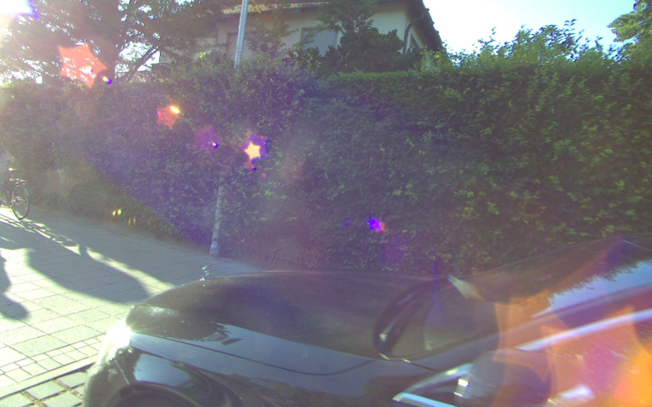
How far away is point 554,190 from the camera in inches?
185

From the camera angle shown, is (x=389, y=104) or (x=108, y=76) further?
(x=108, y=76)

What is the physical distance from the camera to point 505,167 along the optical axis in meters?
4.89

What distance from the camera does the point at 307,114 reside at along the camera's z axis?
6.23 metres

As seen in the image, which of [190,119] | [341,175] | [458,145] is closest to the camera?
[458,145]

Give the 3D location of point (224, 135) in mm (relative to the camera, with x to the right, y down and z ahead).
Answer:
(-1692, -1079, 6937)

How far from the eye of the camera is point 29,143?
943cm

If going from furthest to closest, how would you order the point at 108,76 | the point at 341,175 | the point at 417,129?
1. the point at 108,76
2. the point at 341,175
3. the point at 417,129

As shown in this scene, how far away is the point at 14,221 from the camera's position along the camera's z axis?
7.88 m

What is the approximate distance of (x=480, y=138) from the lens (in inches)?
196

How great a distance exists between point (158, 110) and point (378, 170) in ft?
14.0

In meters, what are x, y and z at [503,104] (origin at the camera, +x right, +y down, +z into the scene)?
(1.97, -1.06, 4.89)

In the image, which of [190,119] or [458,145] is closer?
[458,145]

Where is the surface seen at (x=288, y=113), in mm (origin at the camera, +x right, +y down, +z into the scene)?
(-563, -1301, 6332)

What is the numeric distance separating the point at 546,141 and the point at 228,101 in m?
4.64

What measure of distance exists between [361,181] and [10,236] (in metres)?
5.80

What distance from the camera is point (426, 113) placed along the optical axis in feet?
17.5

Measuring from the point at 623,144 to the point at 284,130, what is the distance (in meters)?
4.13

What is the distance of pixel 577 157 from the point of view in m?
4.55

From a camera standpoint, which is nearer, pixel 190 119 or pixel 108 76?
pixel 190 119

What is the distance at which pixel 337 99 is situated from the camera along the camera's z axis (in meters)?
6.04

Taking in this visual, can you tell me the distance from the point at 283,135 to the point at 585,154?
386 cm

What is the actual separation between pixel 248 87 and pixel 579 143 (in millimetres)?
4455
